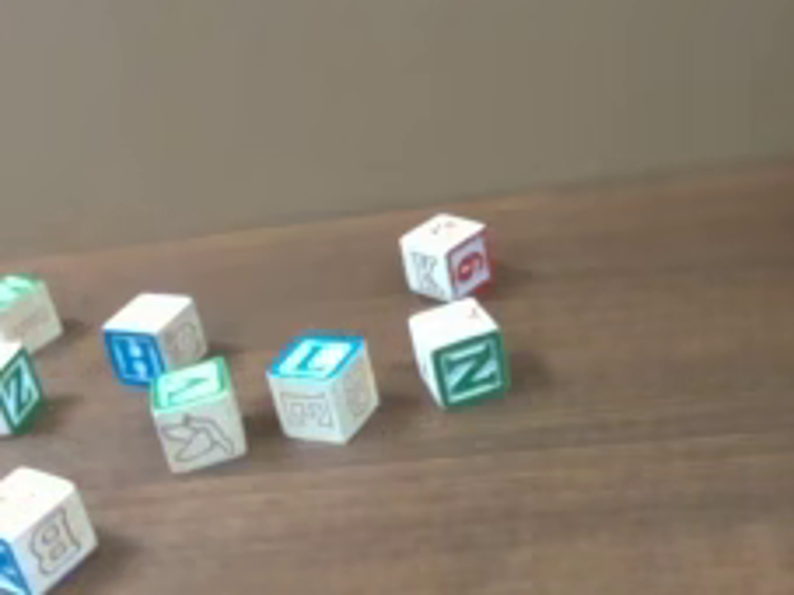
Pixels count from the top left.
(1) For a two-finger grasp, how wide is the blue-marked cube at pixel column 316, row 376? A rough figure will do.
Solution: 4 centimetres or so.
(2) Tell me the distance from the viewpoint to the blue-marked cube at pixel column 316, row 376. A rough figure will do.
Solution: 44 centimetres from the camera.
